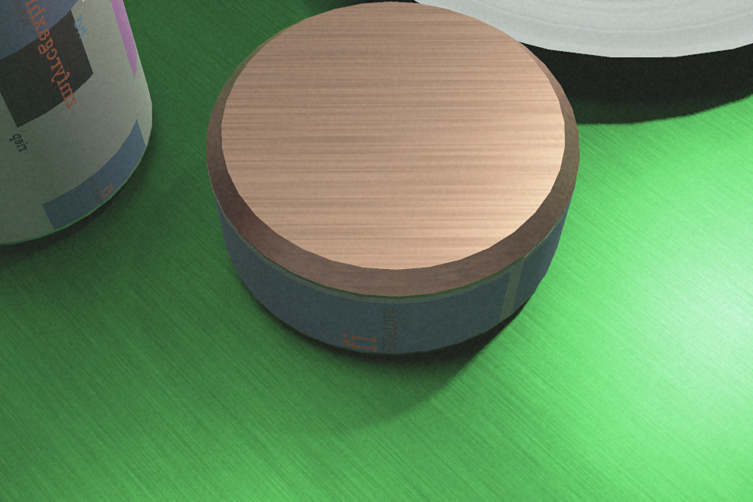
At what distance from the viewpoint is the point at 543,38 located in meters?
0.26

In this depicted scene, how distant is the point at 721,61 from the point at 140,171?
16.4 centimetres

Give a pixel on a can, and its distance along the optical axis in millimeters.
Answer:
(392, 175), 213 millimeters

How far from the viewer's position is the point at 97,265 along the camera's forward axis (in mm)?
241

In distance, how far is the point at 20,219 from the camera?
0.23 metres

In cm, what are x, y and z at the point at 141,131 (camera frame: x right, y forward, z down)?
(-6.0, 25.0, -3.0)

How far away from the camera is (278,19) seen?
0.29m

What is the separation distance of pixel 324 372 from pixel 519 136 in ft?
0.23

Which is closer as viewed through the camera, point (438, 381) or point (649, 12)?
point (438, 381)

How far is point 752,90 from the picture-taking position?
272mm

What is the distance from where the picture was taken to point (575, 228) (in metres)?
0.25

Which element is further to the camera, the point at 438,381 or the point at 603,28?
the point at 603,28

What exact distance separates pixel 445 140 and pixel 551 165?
0.02m

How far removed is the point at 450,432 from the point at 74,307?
0.310 feet

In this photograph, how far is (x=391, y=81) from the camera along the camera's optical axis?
0.745ft

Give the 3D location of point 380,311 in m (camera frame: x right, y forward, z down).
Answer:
(0.001, 0.206, 0.013)

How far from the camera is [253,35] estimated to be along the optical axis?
0.28m

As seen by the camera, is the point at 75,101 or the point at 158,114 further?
the point at 158,114
